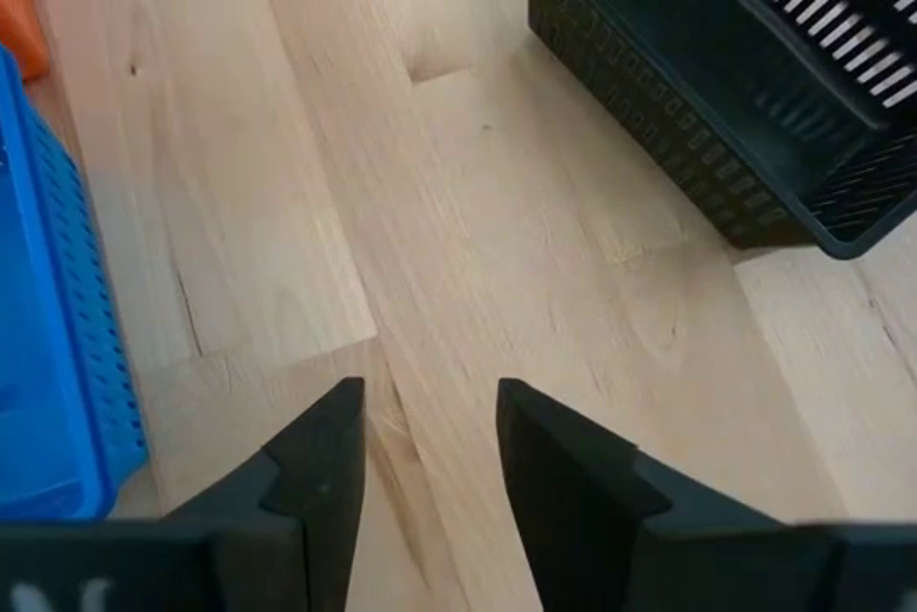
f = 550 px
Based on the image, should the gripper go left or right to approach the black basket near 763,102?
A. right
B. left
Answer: A
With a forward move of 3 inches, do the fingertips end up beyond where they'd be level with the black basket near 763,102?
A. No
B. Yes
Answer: A
